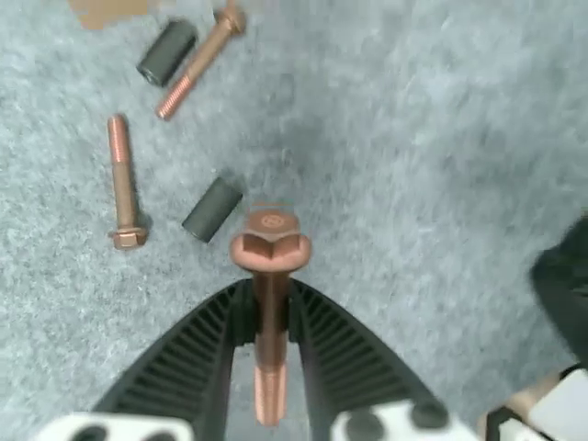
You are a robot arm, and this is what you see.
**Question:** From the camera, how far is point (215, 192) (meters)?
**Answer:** Approximately 0.227 meters.

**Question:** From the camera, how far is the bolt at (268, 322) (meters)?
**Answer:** Approximately 0.121 meters.

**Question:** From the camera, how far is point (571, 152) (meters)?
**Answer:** Approximately 0.268 meters.

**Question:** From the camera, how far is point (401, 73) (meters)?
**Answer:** Approximately 0.259 meters.

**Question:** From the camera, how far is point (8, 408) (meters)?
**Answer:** Approximately 0.220 meters.

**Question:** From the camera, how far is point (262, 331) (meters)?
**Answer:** Approximately 0.123 meters.

